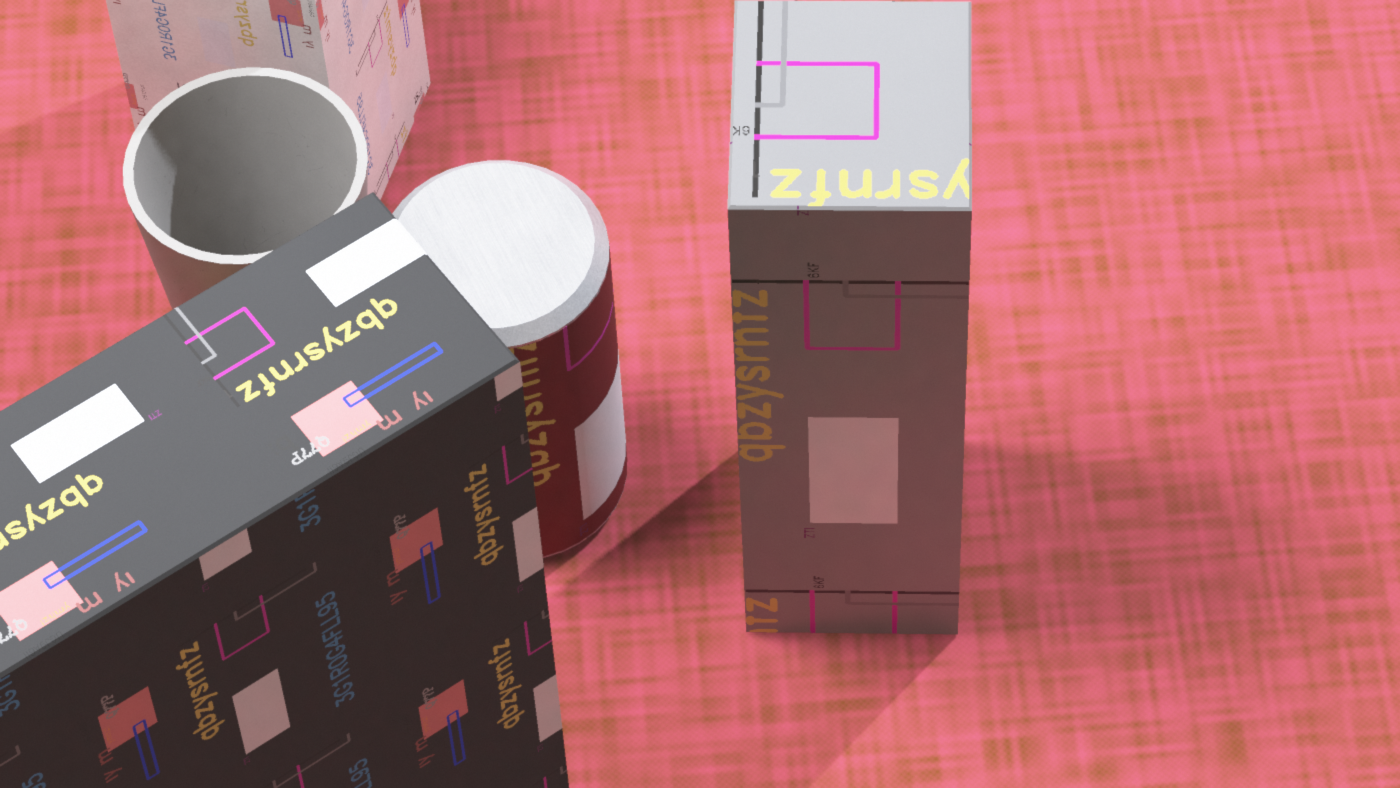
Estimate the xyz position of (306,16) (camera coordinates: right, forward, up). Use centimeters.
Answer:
(-11.6, 130.8, 11.2)

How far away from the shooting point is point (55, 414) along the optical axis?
3.284 ft

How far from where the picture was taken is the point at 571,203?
1.265m

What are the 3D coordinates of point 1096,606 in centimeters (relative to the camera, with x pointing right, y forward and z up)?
(11.9, 132.7, -6.4)

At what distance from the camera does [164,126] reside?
4.285ft

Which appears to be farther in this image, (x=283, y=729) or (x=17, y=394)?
(x=17, y=394)

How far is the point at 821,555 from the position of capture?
4.223ft

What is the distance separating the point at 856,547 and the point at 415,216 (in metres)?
0.160

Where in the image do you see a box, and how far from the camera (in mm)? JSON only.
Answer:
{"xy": [851, 310], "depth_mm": 1183}

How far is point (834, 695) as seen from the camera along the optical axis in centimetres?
131.3

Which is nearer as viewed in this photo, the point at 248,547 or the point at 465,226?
the point at 248,547

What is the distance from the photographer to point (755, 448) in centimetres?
124.1

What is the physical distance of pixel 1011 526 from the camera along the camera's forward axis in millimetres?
1344

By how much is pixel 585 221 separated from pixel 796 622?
0.145 metres

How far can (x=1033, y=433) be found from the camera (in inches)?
53.62

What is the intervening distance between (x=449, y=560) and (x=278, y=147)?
1.022ft

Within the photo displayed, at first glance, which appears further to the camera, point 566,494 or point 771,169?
point 566,494

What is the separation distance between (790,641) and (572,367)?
0.119 m
